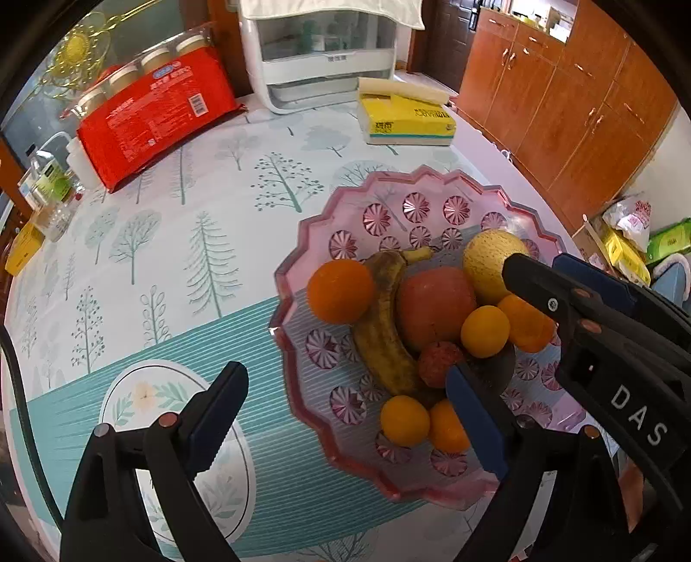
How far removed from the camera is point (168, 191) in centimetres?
31.0

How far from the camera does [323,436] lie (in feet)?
0.44

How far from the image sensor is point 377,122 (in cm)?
30.5

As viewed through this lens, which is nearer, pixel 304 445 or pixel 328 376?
pixel 328 376

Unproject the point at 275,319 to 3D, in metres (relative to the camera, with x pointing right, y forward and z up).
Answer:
(-0.042, 0.161, -0.016)

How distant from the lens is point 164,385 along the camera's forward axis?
0.670 ft

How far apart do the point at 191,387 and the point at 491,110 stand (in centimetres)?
215.9

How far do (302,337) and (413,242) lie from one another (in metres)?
0.14

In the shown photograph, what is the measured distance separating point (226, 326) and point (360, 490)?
0.619 ft

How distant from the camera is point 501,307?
6.59 inches

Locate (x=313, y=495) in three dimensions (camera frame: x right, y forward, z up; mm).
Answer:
(-25, 172, -166)

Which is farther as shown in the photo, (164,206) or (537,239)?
(164,206)

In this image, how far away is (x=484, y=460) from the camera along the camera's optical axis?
0.07 m

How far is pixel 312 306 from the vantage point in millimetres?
172

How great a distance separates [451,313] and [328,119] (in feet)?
1.23

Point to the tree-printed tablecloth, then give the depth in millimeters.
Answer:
(182, 242), 271 millimeters

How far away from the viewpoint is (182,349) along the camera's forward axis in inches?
8.67
